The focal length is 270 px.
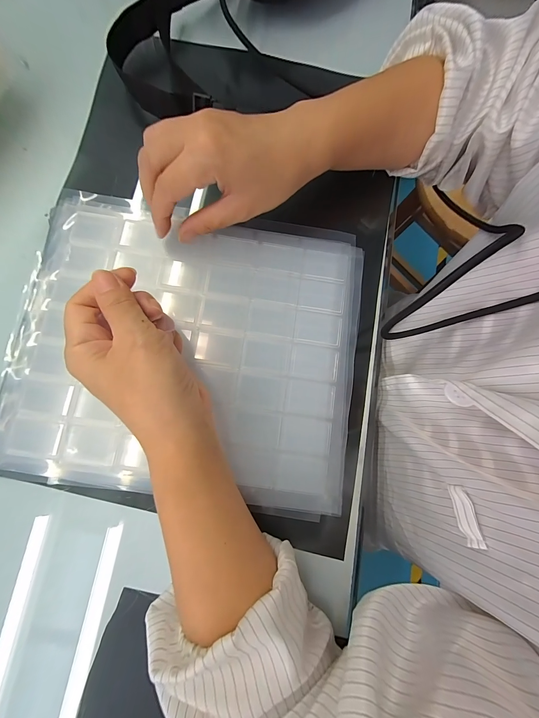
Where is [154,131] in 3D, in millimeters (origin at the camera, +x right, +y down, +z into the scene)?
(-81, -159, 186)

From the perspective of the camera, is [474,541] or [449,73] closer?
[474,541]

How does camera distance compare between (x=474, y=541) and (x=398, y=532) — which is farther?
(x=398, y=532)

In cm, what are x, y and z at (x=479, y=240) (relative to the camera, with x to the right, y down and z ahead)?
(19.2, -10.9, 25.6)

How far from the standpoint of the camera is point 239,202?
0.685 feet

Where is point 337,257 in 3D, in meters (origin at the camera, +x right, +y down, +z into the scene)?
(0.062, -0.094, 0.253)

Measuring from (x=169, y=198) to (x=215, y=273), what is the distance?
0.065m

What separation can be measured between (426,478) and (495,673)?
0.313ft

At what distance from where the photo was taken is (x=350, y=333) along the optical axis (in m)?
0.242

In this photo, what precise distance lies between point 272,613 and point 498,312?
0.797 feet

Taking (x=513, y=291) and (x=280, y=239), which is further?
(x=280, y=239)

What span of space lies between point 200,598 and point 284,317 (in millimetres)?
199

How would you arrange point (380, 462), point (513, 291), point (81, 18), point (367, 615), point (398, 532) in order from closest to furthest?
point (367, 615) < point (513, 291) < point (398, 532) < point (380, 462) < point (81, 18)

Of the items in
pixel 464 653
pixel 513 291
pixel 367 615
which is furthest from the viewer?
pixel 513 291

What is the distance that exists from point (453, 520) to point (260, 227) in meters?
0.274

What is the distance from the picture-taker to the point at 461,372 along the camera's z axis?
7.77 inches

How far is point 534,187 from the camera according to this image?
19.5 centimetres

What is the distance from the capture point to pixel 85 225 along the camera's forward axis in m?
0.237

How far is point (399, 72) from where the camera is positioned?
0.774 feet

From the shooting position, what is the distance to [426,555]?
197mm

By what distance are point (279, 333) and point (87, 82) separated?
1184mm

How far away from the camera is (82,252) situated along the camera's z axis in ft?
0.765

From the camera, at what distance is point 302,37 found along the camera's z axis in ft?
1.181
